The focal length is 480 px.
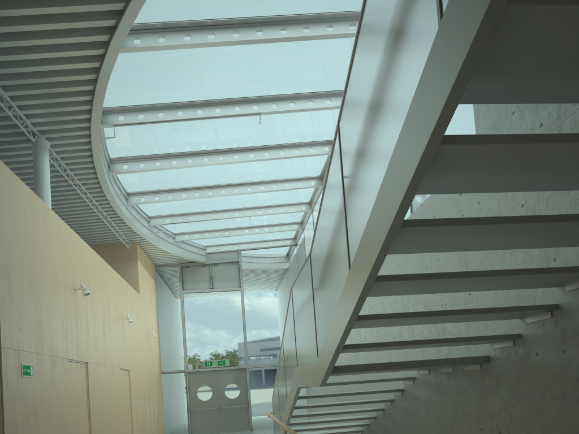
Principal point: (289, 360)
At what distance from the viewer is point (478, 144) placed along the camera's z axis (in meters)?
1.85

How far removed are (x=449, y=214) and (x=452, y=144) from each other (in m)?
3.39

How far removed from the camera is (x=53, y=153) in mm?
7511

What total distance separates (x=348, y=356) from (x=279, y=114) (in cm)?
463

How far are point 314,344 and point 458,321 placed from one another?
135 centimetres

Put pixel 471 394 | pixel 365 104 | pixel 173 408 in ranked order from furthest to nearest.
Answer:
pixel 173 408, pixel 471 394, pixel 365 104

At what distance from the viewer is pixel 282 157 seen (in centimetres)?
945

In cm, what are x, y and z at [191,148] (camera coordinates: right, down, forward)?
(-183, -398, 901)

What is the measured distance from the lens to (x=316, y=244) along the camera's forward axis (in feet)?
13.6

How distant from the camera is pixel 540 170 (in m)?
2.14

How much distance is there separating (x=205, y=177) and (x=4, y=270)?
6.19 m

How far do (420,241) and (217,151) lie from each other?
25.5 feet

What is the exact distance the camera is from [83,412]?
24.9 ft

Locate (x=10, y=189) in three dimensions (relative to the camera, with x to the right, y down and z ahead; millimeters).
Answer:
(-3159, -1944, 5437)

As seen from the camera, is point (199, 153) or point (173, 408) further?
point (173, 408)

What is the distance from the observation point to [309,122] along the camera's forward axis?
864 centimetres

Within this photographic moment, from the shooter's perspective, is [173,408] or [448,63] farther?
[173,408]

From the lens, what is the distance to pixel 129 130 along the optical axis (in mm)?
8079

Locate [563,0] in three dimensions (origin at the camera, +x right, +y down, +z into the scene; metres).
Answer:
(0.78, -1.03, 1.37)

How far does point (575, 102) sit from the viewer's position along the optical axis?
6.20 feet

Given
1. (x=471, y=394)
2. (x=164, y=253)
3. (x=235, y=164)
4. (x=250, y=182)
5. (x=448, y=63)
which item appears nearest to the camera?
(x=448, y=63)

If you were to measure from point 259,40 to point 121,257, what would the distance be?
803cm

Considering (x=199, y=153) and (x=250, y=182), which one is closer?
(x=199, y=153)
